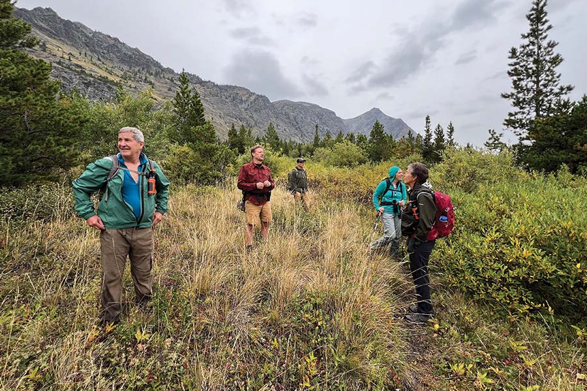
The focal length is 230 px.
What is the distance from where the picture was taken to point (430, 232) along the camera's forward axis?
282 centimetres

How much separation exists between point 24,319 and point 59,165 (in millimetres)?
7045

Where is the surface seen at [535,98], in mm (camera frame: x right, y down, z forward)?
(22928, -9252, 21438)

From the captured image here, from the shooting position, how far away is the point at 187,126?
2128 cm

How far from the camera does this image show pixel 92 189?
84.7 inches

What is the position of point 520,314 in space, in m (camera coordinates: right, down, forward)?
(2.65, 1.39, 2.64)

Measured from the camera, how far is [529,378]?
6.39 feet

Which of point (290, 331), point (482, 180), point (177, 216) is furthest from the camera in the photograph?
point (482, 180)

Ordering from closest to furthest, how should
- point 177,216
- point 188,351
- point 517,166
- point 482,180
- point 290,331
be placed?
point 188,351, point 290,331, point 177,216, point 482,180, point 517,166

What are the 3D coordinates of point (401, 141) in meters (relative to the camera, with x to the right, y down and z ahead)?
(20.35, -10.14, 42.59)

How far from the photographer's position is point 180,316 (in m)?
2.24

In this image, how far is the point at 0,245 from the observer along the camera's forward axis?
2994 mm

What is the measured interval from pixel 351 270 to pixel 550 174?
7.74 m

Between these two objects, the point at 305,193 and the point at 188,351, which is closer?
the point at 188,351

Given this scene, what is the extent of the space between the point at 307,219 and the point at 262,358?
387 centimetres

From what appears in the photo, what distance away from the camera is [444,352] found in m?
2.25

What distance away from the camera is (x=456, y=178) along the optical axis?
283 inches

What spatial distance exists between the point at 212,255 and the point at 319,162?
2909cm

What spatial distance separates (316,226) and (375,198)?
1478mm

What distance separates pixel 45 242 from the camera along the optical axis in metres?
3.23

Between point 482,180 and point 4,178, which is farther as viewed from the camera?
point 482,180

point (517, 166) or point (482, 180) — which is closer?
point (482, 180)

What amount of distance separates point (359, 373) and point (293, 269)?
1450 millimetres
